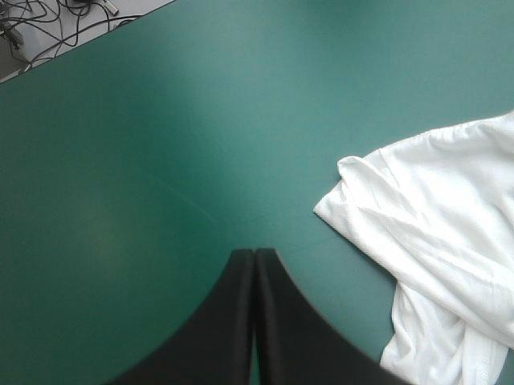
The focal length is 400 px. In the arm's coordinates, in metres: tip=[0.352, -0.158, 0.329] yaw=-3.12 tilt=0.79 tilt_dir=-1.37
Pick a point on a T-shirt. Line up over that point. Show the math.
T-shirt: pixel (450, 216)
Where the gripper would land: (312, 320)
Gap right in the image ≈ 0.127 m
Gap up in the image ≈ 0.080 m
Image right, in the arm's axes = (cos(yaw), sin(yaw)) = (cos(-3.12), sin(-3.12)) = (-1.000, -0.022)
Image up, in the arm's axes = (-sin(yaw), cos(yaw)) = (0.022, -1.000)
Move = gap right × image right + gap up × image up = 0.127 × (-1.000, -0.022) + 0.080 × (0.022, -1.000) = (-0.125, -0.083) m
Target = tip + move = (0.352, -0.158) + (-0.125, -0.083) = (0.227, -0.241) m
Length of the move = √((-0.125)² + (-0.083)²) = 0.150 m
Lined up to begin with (within 0.02 m)? 0.150 ≥ 0.02, so no
